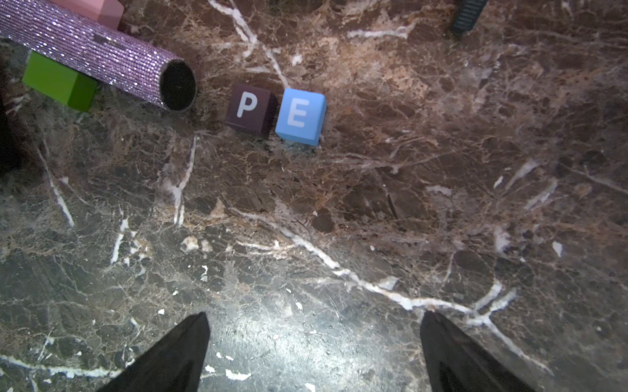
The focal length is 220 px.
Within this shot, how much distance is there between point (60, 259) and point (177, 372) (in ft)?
0.716

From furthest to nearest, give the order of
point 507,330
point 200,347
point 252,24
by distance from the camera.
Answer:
point 252,24, point 507,330, point 200,347

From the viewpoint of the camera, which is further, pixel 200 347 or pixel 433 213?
pixel 433 213

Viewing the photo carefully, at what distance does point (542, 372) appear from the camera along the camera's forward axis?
0.136 m

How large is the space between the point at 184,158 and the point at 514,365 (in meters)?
0.271

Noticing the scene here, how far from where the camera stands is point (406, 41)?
15.7 centimetres

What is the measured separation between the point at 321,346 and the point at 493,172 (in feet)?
0.532

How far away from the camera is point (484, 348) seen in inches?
5.56

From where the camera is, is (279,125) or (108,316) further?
(108,316)

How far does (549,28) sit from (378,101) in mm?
112

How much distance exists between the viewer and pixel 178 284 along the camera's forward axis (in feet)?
0.589

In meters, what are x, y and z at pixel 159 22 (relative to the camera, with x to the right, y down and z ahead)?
(-0.132, -0.145, 0.192)

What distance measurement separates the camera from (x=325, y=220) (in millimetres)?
162

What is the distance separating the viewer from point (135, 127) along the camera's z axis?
192mm

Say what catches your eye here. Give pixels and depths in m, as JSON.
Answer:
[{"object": "green block", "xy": [57, 82], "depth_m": 0.184}]

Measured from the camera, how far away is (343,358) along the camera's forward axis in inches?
6.14

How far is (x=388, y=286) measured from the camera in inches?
6.04

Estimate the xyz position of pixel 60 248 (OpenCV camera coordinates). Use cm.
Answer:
(-22.9, 4.0, 20.0)
